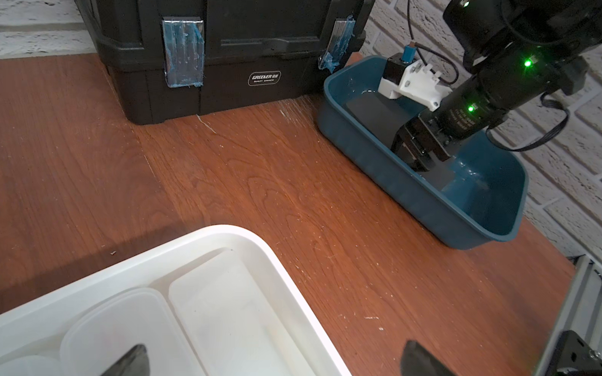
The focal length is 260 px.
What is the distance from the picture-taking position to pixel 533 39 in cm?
28.9

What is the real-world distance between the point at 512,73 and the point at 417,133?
113mm

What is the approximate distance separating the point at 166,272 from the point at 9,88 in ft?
1.125

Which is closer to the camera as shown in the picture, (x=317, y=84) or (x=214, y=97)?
(x=214, y=97)

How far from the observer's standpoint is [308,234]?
34.6 centimetres

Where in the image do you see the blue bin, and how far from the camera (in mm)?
(373,160), 421 mm

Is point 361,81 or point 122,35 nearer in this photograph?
point 122,35

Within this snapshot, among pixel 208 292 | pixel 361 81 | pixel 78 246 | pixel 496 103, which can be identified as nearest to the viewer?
pixel 208 292

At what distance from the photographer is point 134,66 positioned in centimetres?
27.3

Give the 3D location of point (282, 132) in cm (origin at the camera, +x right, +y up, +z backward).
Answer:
(-3.3, 8.5, -43.8)

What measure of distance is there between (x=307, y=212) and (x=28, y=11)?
1.561 ft

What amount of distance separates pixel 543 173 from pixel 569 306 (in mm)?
239

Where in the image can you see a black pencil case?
[373,115]

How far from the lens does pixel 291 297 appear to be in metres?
0.225

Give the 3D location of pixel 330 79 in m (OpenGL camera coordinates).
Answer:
(0.045, 0.162, -0.434)

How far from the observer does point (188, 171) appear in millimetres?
334

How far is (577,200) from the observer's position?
21.23 inches

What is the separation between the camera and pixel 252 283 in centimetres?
23.0

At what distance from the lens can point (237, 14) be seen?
30.7cm
